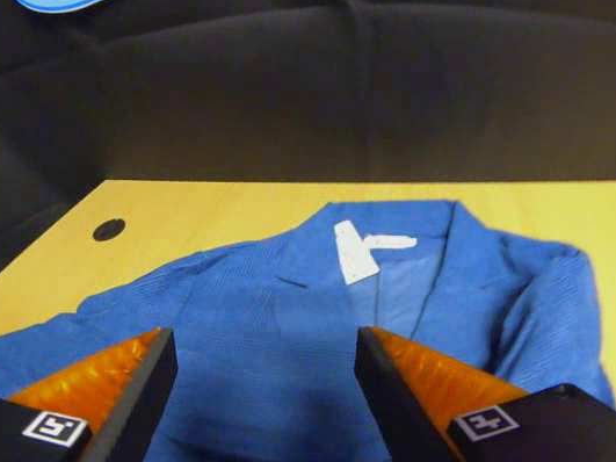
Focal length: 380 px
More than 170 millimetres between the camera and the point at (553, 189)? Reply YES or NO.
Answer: YES.
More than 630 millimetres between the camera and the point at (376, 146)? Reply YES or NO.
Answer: NO.
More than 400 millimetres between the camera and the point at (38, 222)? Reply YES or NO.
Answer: YES.
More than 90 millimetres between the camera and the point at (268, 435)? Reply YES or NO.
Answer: YES.
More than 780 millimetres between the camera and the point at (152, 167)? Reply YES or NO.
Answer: NO.
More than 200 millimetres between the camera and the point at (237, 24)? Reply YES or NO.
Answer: YES.
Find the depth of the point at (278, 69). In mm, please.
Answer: 376
